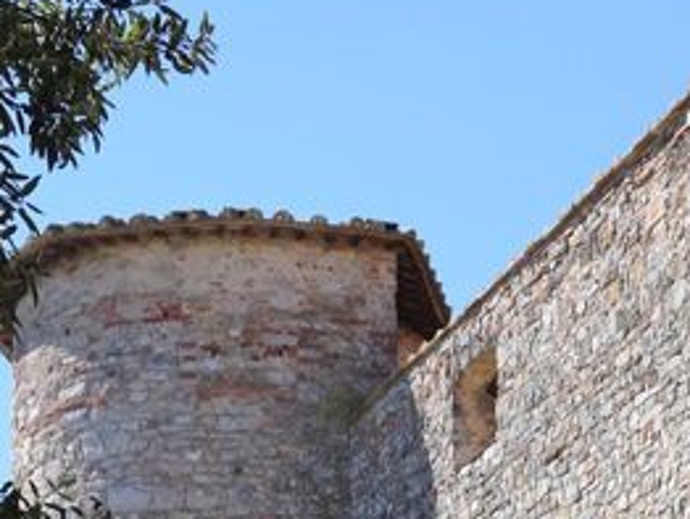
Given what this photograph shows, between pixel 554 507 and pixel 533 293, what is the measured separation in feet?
4.56

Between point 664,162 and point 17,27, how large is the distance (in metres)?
6.47

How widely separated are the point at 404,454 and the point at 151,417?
2.02 metres

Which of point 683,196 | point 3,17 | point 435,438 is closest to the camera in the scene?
point 3,17

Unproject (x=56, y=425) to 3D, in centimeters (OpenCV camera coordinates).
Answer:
(-203, 117, 1869)

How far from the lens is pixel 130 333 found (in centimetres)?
1855

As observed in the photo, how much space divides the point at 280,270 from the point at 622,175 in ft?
15.2

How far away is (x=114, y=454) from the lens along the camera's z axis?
18244 mm

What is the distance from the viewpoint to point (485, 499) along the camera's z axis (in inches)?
623

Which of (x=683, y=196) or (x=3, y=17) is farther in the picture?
(x=683, y=196)

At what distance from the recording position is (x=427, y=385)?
1697 cm

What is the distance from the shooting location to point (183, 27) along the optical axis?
28.3 feet

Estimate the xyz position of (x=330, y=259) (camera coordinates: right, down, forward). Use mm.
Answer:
(-102, 0, 18827)

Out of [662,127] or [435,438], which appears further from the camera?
[435,438]

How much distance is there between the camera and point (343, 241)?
18841 millimetres

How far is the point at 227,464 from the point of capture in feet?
59.3

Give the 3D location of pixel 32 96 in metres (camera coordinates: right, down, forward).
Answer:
(-0.96, -0.50, 8.26)

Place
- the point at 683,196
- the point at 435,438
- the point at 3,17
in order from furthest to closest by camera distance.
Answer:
the point at 435,438 > the point at 683,196 > the point at 3,17

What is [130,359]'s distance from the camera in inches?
727

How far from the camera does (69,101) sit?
833 centimetres

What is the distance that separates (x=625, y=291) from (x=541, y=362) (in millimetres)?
1134

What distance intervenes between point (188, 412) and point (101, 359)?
79 centimetres

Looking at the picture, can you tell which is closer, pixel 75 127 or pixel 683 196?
pixel 75 127
